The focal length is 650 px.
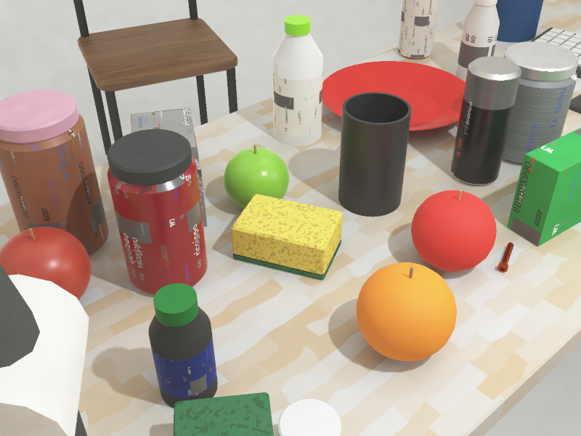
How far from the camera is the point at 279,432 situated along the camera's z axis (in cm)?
43.2

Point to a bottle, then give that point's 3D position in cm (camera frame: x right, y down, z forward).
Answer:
[182, 346], at (-7.5, 8.9, 45.2)

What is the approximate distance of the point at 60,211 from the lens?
585 mm

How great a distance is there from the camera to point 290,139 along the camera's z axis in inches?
31.30

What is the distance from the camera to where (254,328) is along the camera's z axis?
558 millimetres

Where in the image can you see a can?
[484,119]

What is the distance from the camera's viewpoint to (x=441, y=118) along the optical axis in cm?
83.5

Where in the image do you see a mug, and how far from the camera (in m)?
(373, 152), 0.637 m

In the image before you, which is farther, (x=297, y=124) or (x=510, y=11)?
(x=510, y=11)

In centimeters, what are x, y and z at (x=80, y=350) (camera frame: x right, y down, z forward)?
(-10.9, 6.9, 33.7)

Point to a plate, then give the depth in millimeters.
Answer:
(404, 81), 920 millimeters

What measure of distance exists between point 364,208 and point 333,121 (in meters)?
0.206

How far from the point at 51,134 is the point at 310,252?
24.5 centimetres

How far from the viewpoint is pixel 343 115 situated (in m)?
0.643

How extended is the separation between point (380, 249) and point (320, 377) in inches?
6.69

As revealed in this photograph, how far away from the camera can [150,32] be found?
2202 mm

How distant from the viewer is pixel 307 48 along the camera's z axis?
0.737m

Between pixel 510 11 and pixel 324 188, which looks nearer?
pixel 324 188

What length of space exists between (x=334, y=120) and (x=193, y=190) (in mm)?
350

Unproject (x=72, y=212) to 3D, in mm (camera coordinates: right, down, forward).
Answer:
(-199, -5, 592)

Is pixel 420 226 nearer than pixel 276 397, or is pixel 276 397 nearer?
pixel 276 397
